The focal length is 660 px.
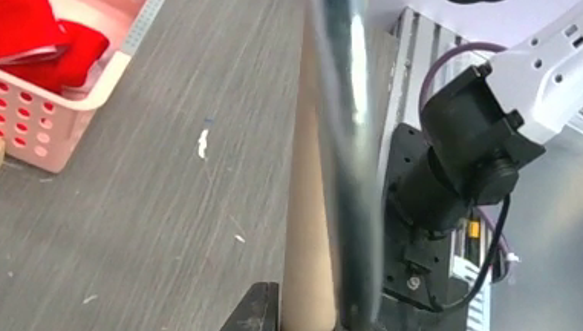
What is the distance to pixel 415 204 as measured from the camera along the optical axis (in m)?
0.56

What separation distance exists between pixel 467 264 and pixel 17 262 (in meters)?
0.37

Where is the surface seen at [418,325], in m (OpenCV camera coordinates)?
(0.102, 0.129, 0.521)

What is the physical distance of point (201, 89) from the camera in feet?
1.93

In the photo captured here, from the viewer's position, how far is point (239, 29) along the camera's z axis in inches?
26.01

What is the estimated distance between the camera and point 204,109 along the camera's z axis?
1.886ft

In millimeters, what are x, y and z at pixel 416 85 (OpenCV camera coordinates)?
(137, -86, 727)

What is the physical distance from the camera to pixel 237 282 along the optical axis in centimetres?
48.2

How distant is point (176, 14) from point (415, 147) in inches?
10.14

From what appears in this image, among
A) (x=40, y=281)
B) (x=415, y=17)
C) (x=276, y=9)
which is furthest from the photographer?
(x=415, y=17)

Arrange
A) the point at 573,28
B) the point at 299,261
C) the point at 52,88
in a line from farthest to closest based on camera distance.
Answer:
the point at 52,88, the point at 573,28, the point at 299,261

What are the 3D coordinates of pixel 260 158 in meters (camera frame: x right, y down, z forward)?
(-0.026, -0.005, 0.567)

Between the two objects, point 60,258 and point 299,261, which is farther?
point 60,258

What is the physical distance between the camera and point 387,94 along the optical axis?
2.272ft

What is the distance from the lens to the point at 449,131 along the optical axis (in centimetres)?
49.8

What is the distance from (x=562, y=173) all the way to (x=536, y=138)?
29.0cm

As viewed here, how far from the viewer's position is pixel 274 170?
1.847 feet

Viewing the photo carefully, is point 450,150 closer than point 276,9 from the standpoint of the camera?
Yes

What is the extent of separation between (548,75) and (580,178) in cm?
34.0

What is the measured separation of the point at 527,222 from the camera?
2.169ft

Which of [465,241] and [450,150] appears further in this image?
[465,241]

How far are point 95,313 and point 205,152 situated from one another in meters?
0.17

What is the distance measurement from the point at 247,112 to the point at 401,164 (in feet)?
0.50
